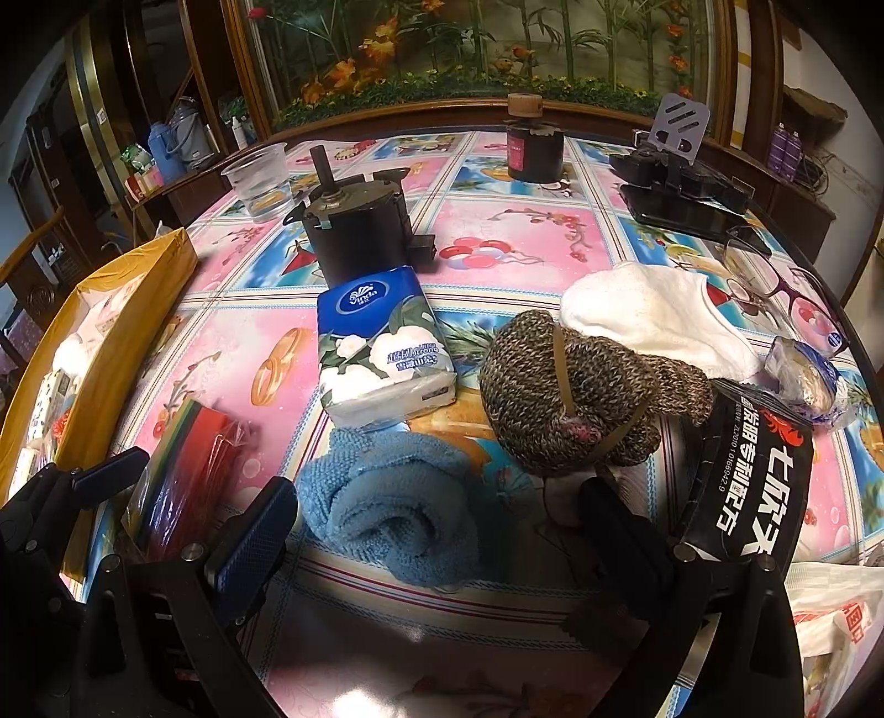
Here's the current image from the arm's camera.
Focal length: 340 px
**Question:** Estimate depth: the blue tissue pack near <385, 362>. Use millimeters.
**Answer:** approx. 130 mm

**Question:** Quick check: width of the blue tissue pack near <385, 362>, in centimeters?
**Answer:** approx. 5.2 cm

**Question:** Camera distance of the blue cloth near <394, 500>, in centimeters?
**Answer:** approx. 8.2 cm

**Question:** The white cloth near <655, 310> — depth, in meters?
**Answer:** approx. 0.132 m

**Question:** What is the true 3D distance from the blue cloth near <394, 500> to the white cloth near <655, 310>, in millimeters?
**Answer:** approx. 138 mm

